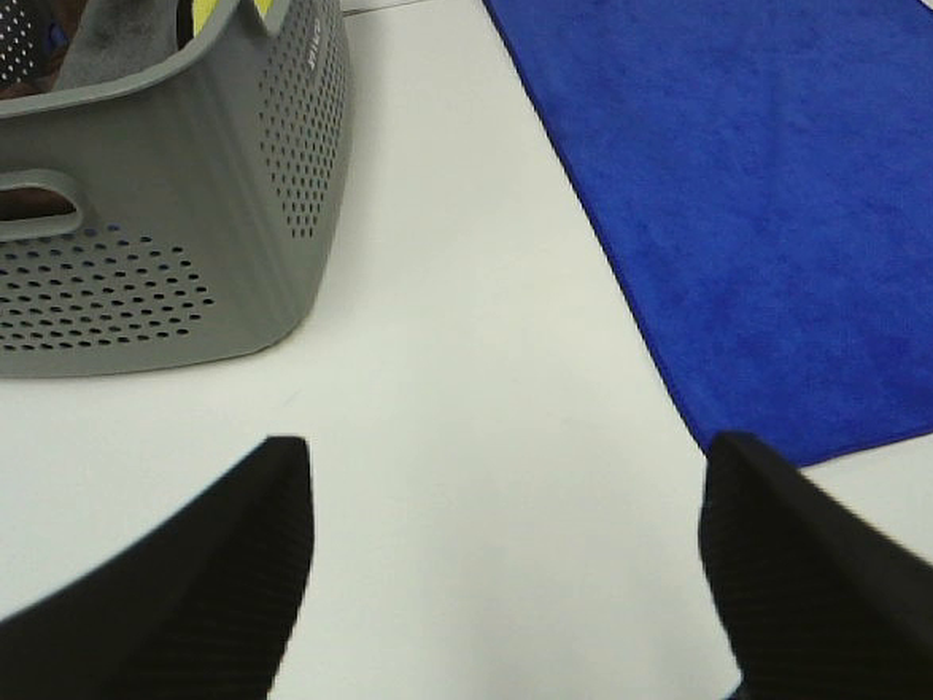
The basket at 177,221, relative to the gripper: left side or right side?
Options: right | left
left
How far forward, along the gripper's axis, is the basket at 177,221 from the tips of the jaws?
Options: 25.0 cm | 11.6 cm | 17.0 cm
25.0 cm
